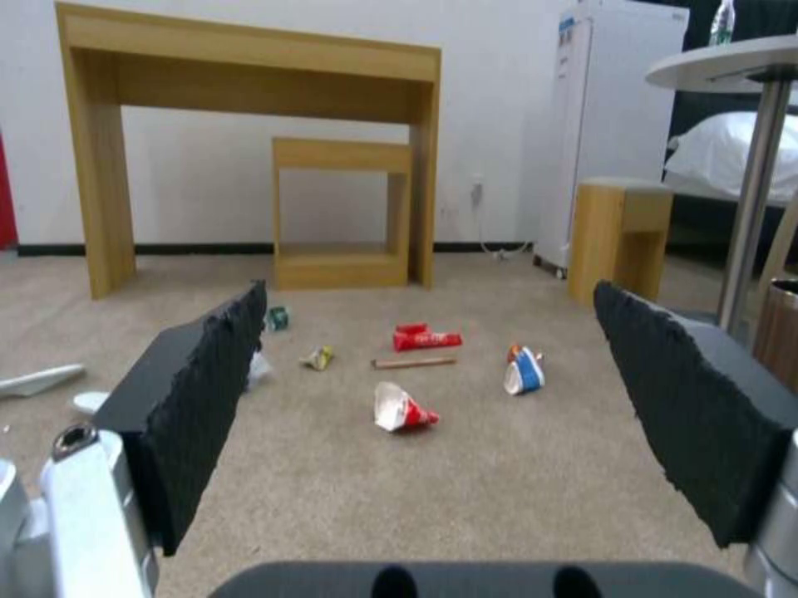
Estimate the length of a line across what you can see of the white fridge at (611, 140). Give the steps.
Actual size ≈ 59.6 cm
Edge pixels: (552, 132), (665, 149)
Size in the image = √((665 - 552)² + (149 - 132)²) = 114 px
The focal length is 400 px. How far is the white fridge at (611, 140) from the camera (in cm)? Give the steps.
Distance from the camera = focal length · actual size / size in the image = 400 · 59.6 / 114 = 209.1 cm
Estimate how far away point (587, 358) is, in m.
1.31
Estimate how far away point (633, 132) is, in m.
2.03
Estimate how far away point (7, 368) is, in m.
1.05
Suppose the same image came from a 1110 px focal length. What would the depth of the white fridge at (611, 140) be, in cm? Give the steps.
Distance from the camera = focal length · actual size / size in the image = 1110 · 59.6 / 114 = 580.3 cm
